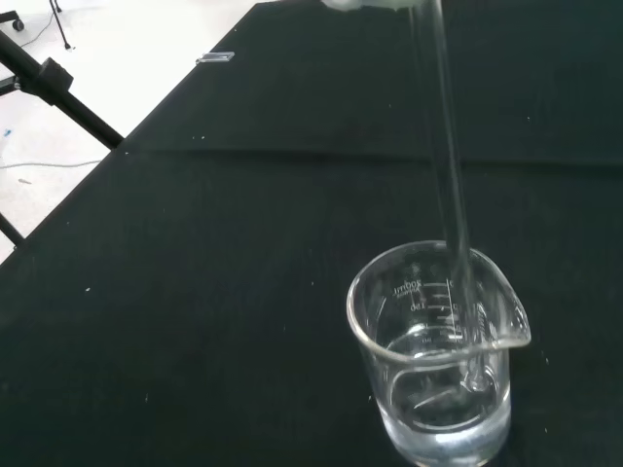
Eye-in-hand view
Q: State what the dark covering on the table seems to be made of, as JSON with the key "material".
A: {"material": "fabric"}
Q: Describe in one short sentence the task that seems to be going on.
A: A clear liquid in a beaker seems to be being stirred with a glass rod.
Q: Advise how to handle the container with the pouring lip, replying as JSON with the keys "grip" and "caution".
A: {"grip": "hold it gently but securely around the sides", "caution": "keep it upright to avoid spills and don't squeeze or knock it, as it could break"}
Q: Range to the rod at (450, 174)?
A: 17.5 inches.
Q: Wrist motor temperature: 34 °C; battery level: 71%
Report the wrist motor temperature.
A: 34 °C
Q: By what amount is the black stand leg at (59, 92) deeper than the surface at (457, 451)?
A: 11.9 inches.
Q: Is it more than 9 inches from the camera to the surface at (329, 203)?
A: Yes.
